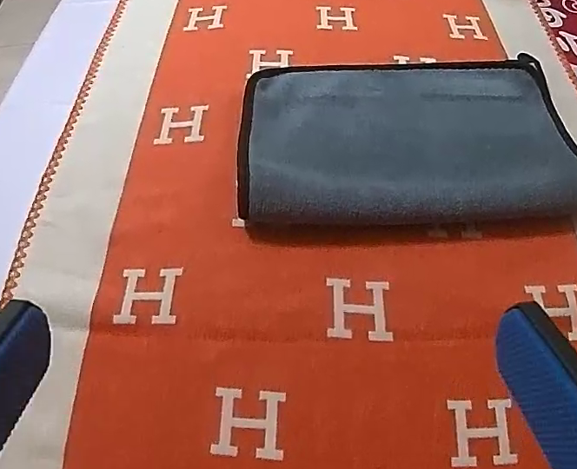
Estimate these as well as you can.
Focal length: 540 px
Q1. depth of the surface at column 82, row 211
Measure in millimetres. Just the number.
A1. 431

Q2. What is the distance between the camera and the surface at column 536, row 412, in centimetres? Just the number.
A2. 9.8

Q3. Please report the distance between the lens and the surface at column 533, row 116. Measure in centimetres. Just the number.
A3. 46.1

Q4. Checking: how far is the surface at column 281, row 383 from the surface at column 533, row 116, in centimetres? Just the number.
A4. 33.2

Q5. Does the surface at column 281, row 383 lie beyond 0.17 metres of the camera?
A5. Yes

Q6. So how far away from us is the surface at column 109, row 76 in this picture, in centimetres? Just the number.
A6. 52.8

